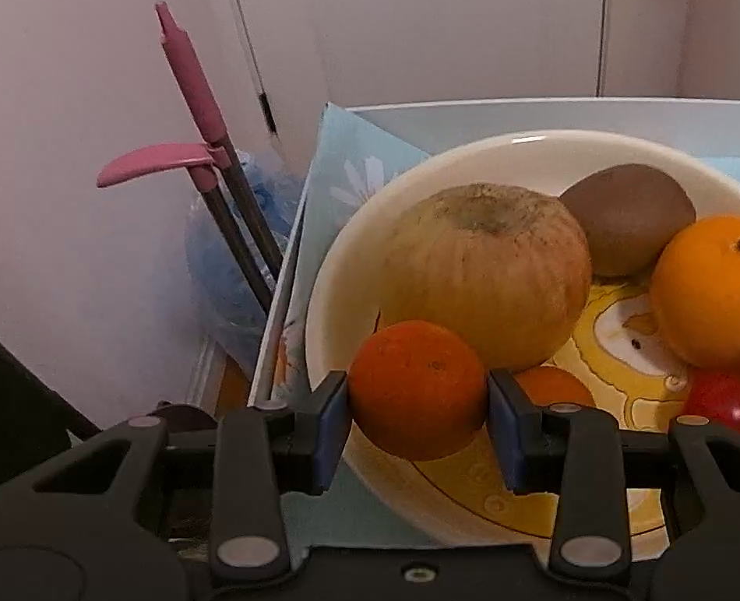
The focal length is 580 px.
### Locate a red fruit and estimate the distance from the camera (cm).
(731, 405), 16.3 cm

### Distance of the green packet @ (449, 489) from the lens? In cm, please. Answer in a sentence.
This image doesn't seem to have a green packet in it.

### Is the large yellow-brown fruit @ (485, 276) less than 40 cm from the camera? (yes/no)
Yes.

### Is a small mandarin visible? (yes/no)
Yes.

